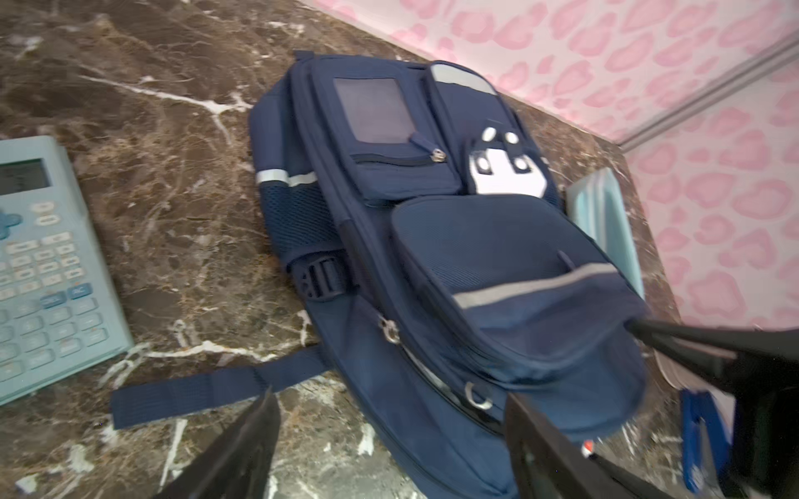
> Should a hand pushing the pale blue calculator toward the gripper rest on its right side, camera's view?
no
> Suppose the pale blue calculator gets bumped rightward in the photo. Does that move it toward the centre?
yes
